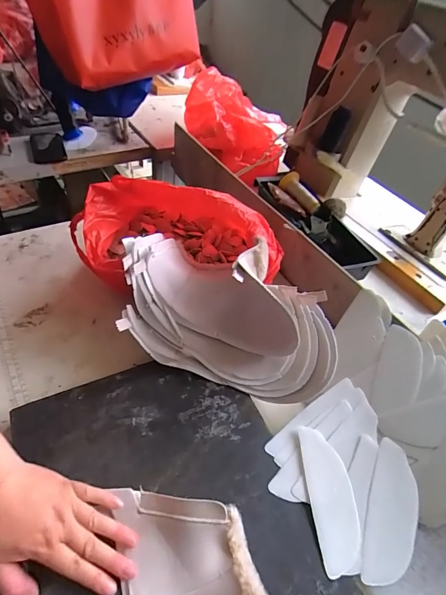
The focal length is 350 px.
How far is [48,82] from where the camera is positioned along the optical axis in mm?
1025

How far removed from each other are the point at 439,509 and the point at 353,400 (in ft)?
0.486

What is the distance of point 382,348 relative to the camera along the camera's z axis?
1.703 feet

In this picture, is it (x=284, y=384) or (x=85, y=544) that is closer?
(x=85, y=544)

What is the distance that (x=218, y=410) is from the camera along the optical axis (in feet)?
1.607

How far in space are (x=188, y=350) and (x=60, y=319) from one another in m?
0.239

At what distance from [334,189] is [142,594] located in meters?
0.866

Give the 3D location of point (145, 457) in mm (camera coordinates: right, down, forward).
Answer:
(-95, 197, 438)

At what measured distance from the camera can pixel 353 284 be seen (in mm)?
593

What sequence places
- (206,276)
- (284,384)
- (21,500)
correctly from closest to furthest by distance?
(21,500), (284,384), (206,276)

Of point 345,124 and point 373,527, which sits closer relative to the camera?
point 373,527

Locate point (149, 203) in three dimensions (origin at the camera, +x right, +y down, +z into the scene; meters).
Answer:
(-0.137, -0.175, 0.661)

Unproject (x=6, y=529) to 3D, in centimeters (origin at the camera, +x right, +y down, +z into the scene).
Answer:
(-19.8, 21.2, 32.7)

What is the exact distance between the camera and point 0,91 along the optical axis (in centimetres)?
103.0

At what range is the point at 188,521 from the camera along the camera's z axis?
37.5 cm

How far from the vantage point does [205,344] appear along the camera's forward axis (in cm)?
53.5

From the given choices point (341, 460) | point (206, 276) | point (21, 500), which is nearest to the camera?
point (21, 500)

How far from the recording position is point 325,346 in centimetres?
50.2

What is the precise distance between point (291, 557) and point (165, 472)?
0.546 ft

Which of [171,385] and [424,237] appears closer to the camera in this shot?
[171,385]

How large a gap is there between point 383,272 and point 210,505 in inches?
22.26

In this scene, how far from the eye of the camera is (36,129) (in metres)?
1.115

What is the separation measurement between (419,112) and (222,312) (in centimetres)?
100.2
